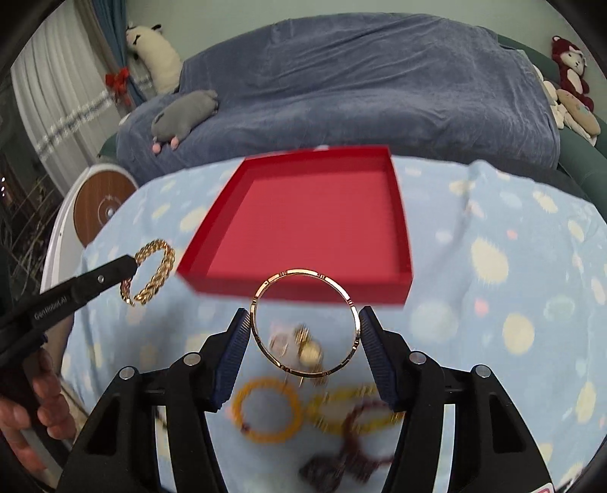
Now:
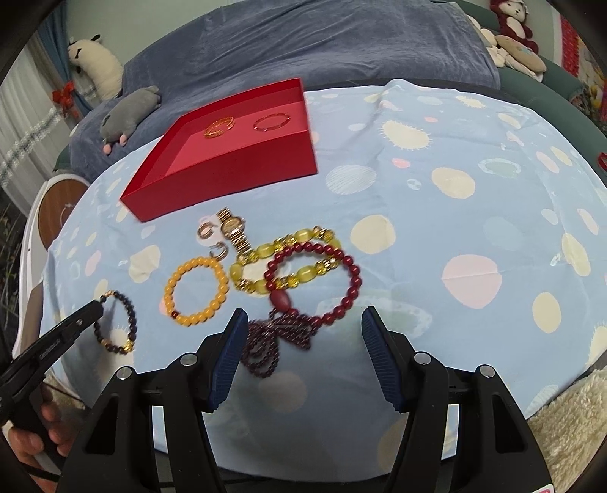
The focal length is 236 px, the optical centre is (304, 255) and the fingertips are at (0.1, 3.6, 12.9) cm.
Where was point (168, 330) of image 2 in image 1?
[239, 441]
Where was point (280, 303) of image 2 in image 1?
[350, 446]
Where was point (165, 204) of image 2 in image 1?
[230, 288]
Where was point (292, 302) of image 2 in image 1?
[361, 445]
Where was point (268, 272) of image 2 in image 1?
[347, 420]
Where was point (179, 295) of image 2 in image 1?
[248, 410]
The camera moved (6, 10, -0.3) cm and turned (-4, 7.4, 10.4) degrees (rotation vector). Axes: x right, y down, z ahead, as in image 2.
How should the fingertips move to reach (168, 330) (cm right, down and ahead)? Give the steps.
Match in image 1: (239, 441)
Lens distortion: too large to triangulate
Depth ≈ 16.3 cm
Right of the camera ≈ -11.2 cm
Down from the camera ≈ 6.2 cm
Offset = (right, down, depth) − fingertips = (-11.2, 6.2, 16.3) − (0.1, 3.6, 12.9) = (-11.3, 2.6, 3.4) cm
Between the fingers? no
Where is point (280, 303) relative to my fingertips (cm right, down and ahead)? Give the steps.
Match in image 1: (350, 446)
Lens distortion: too large to triangulate
Depth ≈ 15.0 cm
Right of the camera = (x − centre x) × depth / focal length = (280 − 304) × 15.0 / 236 = -1.5 cm
Down from the camera = (y − centre y) × depth / focal length = (303 − 255) × 15.0 / 236 = 3.1 cm
Offset = (right, down, depth) − fingertips = (-1.5, 3.1, 15.0) − (0.1, 3.6, 12.9) = (-1.6, -0.5, 2.1) cm
Between the fingers? no
